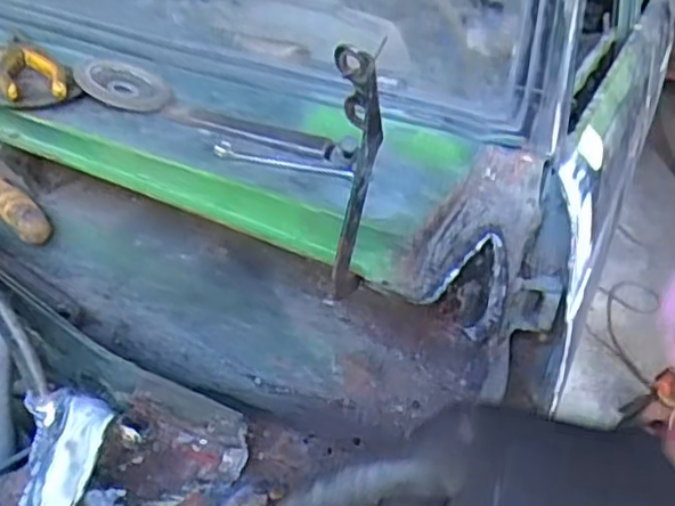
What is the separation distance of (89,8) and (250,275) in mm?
312

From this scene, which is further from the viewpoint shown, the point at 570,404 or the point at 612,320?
the point at 612,320

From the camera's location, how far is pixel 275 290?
669 mm

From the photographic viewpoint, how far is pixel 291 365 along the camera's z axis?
1.954 ft

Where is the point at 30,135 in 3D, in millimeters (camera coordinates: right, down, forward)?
(-249, -96, 609)

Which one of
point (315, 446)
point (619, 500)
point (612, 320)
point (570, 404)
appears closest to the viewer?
point (619, 500)

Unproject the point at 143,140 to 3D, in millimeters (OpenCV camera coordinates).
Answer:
(-156, -90, 599)

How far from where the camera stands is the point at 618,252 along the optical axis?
8.955 feet

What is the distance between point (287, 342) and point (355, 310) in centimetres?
8.0

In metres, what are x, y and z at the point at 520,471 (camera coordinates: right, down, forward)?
(0.073, 0.088, 0.291)

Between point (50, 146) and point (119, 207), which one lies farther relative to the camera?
point (119, 207)

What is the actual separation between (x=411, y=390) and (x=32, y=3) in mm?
528

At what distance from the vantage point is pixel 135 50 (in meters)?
0.696

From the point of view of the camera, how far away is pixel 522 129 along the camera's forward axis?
26.68 inches

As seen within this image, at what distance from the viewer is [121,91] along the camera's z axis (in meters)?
0.647

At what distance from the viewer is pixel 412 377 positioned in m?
0.625

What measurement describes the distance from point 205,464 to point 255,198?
210mm

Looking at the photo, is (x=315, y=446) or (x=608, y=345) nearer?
(x=315, y=446)

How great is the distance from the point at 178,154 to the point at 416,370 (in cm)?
26.8

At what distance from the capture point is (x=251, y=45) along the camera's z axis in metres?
0.691

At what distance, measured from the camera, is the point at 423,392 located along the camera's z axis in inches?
24.16

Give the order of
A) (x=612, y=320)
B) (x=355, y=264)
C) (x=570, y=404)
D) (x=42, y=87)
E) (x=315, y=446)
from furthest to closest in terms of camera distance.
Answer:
(x=612, y=320) → (x=570, y=404) → (x=42, y=87) → (x=355, y=264) → (x=315, y=446)

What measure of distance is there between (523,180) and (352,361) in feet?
0.780
